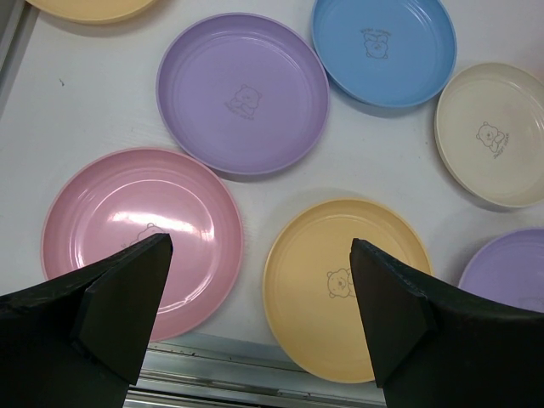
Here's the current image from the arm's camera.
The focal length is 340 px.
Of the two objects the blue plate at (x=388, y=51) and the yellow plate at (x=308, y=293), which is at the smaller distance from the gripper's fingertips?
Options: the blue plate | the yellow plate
the yellow plate
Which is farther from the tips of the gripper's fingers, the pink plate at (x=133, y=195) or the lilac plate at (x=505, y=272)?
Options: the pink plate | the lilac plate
the lilac plate
